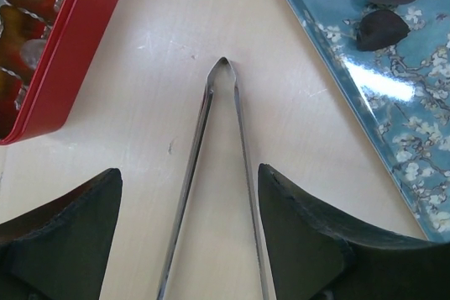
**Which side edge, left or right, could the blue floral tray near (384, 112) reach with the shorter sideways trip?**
right

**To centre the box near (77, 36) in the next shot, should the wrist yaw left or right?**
left

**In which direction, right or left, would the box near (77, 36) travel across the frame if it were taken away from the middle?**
left

